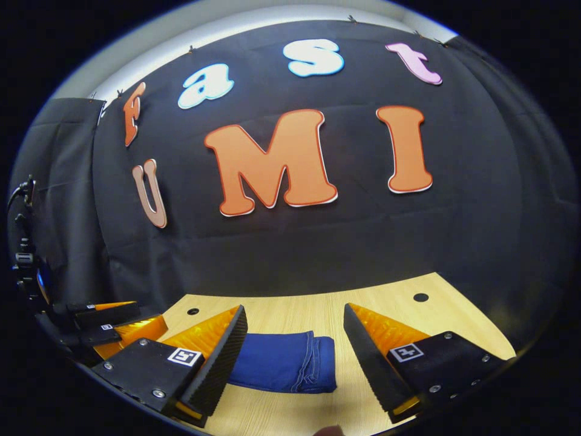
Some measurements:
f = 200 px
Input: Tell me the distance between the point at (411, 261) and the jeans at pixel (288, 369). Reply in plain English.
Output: Close to 58.0 cm.
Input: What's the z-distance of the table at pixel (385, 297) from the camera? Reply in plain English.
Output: About 58.2 cm.
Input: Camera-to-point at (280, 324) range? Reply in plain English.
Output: Looks like 53.8 cm.
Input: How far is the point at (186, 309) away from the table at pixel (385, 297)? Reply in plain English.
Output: About 78.9 cm, straight-line.
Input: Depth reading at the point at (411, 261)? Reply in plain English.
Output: Estimated at 60.8 cm.
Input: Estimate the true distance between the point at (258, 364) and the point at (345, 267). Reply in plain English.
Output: It's about 44.9 cm.
